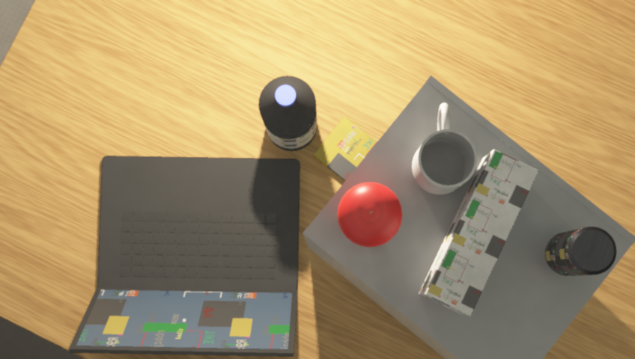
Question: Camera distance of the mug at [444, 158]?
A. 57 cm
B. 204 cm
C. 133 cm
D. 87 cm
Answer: C

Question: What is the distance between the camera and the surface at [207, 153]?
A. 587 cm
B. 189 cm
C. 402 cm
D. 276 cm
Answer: B

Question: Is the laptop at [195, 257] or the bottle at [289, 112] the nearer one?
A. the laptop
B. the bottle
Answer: B

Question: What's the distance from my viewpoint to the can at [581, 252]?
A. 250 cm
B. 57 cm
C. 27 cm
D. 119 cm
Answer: D

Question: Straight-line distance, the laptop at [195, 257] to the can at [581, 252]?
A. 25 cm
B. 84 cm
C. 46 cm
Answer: B

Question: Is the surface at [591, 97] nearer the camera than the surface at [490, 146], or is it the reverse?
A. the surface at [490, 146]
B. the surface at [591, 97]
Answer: A

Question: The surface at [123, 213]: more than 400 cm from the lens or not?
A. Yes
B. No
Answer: B

